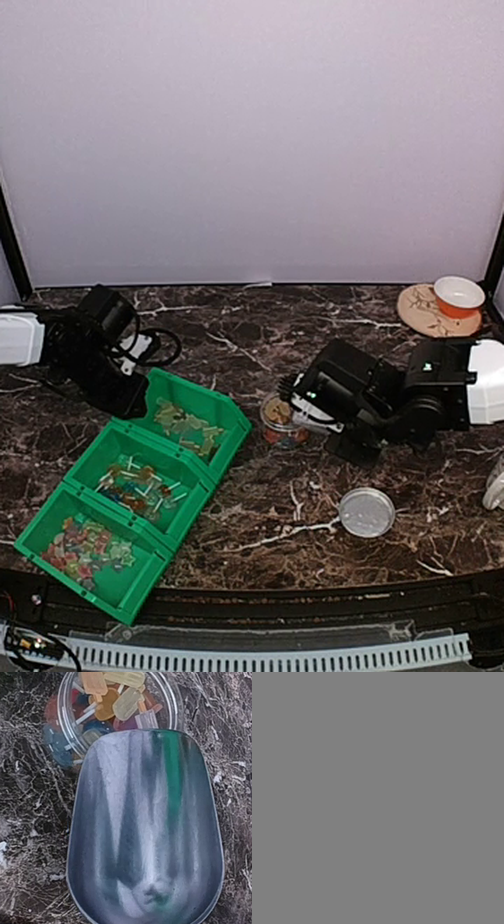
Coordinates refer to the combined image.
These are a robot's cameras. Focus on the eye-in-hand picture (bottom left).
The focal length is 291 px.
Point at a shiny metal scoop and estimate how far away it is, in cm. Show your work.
Location: (144, 848)
Endpoints: (67, 865), (223, 865)
Size in pixels = 223 - 67 = 156 px
Real size ≈ 5.5 cm
Distance from the camera = focal length · real size / size in pixels = 291 · 5.5 / 156 = 10.3 cm
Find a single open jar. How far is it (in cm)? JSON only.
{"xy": [63, 713], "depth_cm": 15.6}
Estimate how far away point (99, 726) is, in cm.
17.4
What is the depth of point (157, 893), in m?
0.091
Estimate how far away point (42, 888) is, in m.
0.202
